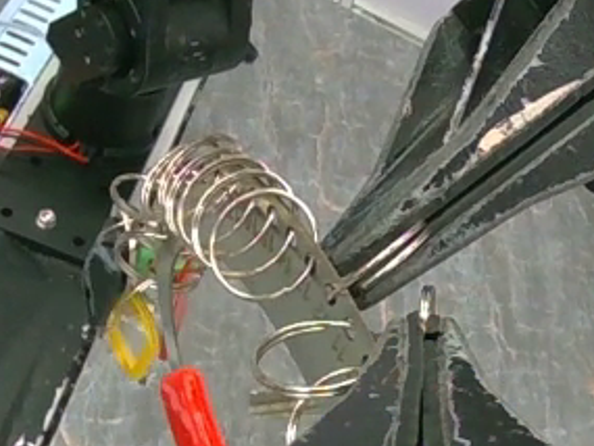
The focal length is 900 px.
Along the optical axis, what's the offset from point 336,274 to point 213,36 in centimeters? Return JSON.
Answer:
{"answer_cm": 31.1}
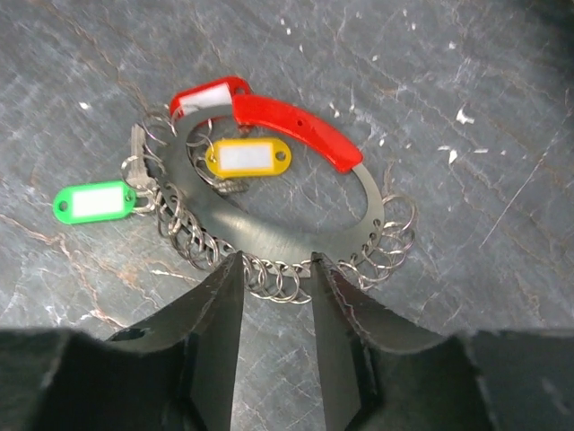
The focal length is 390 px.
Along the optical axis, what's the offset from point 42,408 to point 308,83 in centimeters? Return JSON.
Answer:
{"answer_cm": 20.3}
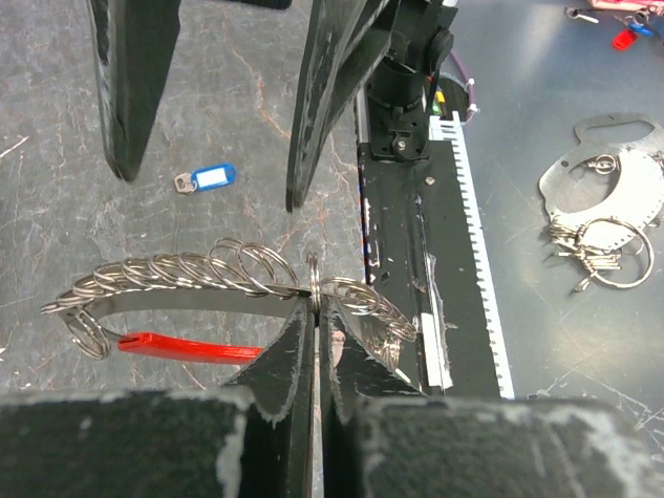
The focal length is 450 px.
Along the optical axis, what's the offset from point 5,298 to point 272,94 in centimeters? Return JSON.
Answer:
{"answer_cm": 14.7}
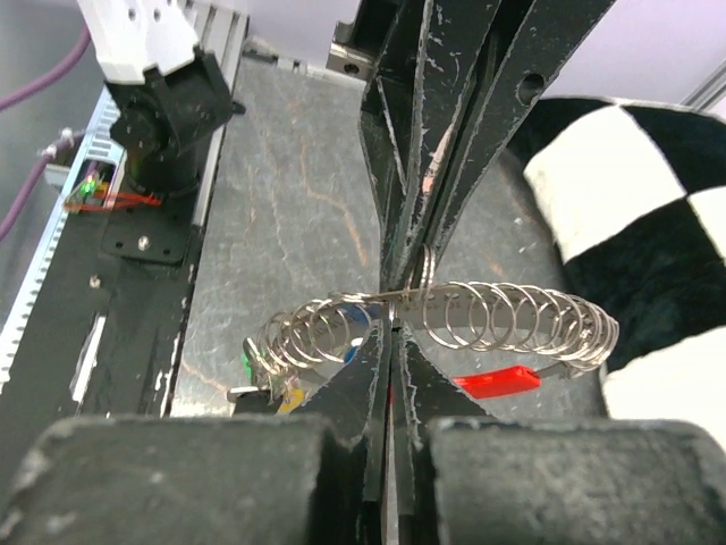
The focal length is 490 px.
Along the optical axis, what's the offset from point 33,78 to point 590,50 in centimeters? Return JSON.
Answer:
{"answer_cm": 18.2}
